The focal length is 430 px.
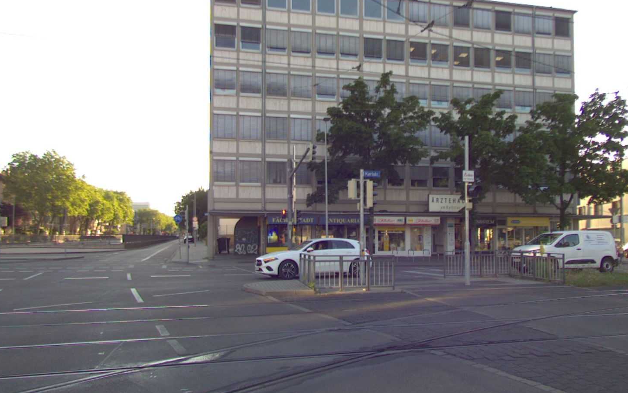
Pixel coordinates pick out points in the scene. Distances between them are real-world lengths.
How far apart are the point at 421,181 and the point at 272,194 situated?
11.9m

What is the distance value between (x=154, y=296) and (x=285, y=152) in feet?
68.5

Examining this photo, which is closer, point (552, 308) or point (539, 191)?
point (552, 308)

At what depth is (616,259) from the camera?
18334 millimetres

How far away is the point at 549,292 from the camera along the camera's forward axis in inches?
470

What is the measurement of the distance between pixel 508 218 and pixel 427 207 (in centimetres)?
593

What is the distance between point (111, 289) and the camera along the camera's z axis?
1243cm

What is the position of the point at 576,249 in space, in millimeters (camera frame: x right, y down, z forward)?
(10819, 2111, 17756)

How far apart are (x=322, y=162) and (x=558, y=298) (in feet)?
71.4

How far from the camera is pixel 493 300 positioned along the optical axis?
33.8ft

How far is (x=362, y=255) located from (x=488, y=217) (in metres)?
21.1

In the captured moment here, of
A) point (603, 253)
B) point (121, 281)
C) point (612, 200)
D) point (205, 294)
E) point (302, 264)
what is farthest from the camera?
point (612, 200)

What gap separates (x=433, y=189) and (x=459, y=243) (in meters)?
4.69

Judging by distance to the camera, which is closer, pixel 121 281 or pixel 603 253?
pixel 121 281

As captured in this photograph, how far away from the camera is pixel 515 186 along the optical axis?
28.2m

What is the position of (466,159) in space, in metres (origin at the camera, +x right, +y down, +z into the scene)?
(9.42, -2.19, 26.75)

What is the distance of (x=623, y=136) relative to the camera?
27219mm

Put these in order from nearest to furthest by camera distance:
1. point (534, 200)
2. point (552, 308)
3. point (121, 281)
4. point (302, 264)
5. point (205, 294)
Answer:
point (552, 308) < point (205, 294) < point (302, 264) < point (121, 281) < point (534, 200)

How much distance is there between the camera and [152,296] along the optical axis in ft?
35.5

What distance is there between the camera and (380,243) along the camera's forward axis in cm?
3191

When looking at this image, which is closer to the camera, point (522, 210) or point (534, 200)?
point (534, 200)

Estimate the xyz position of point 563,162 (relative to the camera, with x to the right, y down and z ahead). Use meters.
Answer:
(16.31, -2.18, 28.44)

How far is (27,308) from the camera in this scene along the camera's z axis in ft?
29.4
